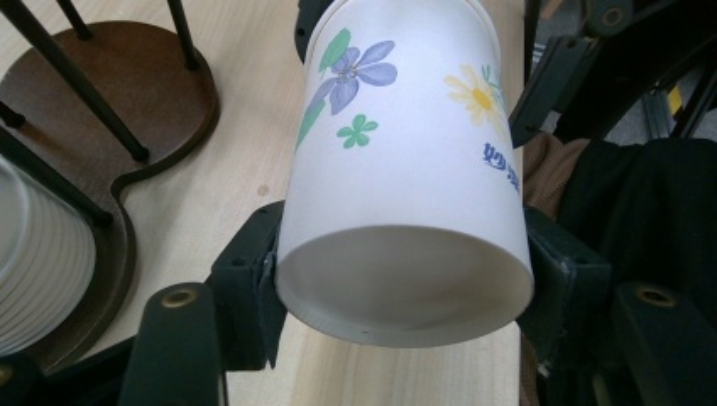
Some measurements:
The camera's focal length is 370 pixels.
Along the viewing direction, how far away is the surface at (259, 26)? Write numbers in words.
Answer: twenty-five centimetres
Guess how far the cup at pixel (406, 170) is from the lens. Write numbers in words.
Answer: six centimetres
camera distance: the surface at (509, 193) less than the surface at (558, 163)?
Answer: yes
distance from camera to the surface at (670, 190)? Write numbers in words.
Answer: twenty-six centimetres
